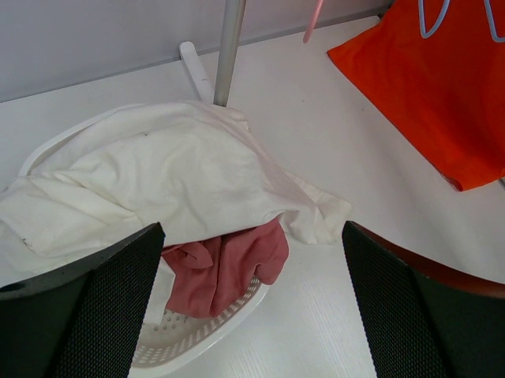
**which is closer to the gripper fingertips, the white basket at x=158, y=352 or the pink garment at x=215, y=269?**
The pink garment

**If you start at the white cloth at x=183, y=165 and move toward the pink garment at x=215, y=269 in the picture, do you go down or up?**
Down

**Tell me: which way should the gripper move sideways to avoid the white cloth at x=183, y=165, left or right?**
Right

